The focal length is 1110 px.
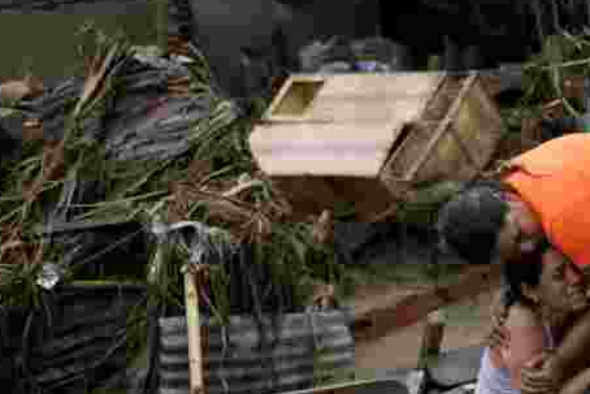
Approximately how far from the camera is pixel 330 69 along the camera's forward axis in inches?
321

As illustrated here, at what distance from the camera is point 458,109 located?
6.78 m

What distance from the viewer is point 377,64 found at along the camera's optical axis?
8.35 m

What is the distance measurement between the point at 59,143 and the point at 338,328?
2.26m

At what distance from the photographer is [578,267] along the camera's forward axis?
292cm

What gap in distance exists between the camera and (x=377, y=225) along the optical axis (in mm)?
7543

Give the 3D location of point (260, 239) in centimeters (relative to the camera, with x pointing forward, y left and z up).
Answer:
(534, 16, -20)

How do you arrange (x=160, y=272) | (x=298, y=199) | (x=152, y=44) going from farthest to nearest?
1. (x=152, y=44)
2. (x=298, y=199)
3. (x=160, y=272)

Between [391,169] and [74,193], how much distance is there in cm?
178

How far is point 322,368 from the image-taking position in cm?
517

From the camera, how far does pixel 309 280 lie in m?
5.54

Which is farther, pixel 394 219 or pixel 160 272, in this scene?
pixel 394 219

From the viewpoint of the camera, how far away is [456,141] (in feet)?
22.2

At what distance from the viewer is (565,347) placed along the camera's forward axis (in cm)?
310

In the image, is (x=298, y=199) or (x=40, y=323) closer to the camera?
(x=40, y=323)

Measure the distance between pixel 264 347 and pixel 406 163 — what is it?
185 centimetres

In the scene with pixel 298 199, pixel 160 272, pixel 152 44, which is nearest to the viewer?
pixel 160 272

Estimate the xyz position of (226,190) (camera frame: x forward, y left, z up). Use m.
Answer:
(5.97, 0.36, 0.03)

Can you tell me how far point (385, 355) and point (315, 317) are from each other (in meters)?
1.25

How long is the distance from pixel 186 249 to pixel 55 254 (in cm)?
94

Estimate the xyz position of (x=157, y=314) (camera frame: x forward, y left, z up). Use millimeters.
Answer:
(5334, 636, -550)

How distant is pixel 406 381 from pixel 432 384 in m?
0.20

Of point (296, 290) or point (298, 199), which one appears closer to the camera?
point (296, 290)
